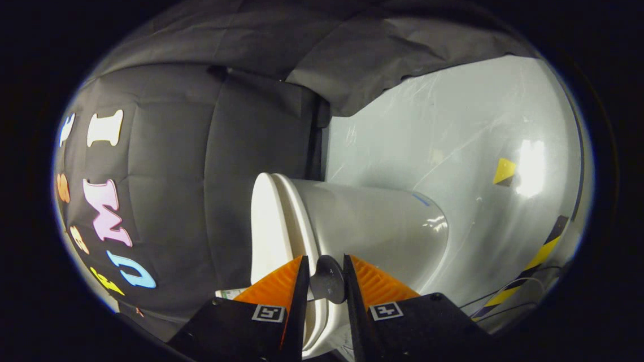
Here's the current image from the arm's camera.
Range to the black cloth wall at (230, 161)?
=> about 60.6 centimeters
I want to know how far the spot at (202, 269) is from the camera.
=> about 63.1 centimeters
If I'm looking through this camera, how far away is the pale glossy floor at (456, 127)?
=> about 30.1 centimeters
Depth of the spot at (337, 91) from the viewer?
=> about 66.0 centimeters
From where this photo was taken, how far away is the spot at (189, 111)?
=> about 48.3 centimeters
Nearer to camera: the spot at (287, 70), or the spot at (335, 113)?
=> the spot at (287, 70)
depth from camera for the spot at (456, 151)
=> about 30.7 centimeters
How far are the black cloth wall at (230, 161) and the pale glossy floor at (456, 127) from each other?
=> about 68.5 centimeters
